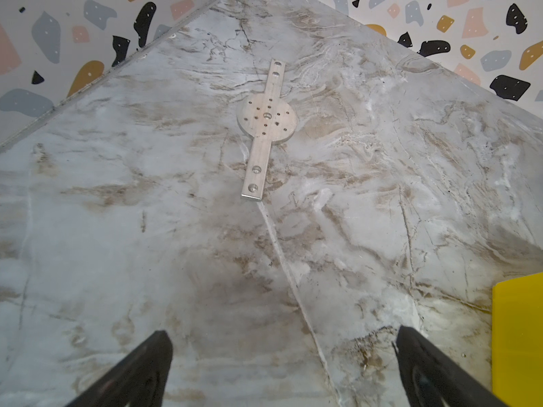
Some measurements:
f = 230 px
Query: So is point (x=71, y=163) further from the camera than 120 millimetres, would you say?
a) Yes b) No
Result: a
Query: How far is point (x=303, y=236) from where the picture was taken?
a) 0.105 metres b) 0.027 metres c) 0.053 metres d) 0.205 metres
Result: d
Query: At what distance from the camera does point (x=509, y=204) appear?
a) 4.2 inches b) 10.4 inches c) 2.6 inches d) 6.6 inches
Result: b
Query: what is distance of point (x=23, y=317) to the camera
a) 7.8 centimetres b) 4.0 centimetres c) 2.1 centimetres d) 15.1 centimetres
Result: d
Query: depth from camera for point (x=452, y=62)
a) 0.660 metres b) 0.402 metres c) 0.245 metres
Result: b
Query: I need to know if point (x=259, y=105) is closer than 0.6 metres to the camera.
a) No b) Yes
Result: b
